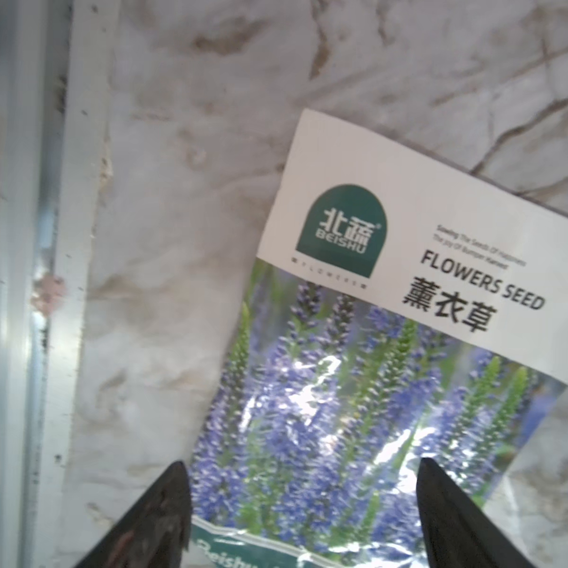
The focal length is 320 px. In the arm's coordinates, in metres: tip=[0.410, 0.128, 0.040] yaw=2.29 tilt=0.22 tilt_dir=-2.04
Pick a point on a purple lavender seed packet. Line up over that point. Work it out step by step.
Purple lavender seed packet: at (372, 368)
Where the gripper would land: (311, 421)
Gap right in the picture: about 0.022 m
Gap up in the picture: about 0.022 m
Picture right, in the arm's axes = (cos(yaw), sin(yaw)) = (cos(2.29), sin(2.29)) = (-0.659, 0.752)
Picture up, in the arm's axes = (-sin(yaw), cos(yaw)) = (-0.752, -0.659)
Move = gap right * picture right + gap up * picture up = 0.022 * (-0.659, 0.752) + 0.022 * (-0.752, -0.659) = (-0.031, 0.002) m
Target = tip + move = (0.410, 0.128) + (-0.031, 0.002) = (0.379, 0.130) m
Distance to move = sqrt((-0.031)^2 + 0.002^2) = 0.031 m
Lined up before moving (within 0.02 m)? 0.031 >= 0.02, so no
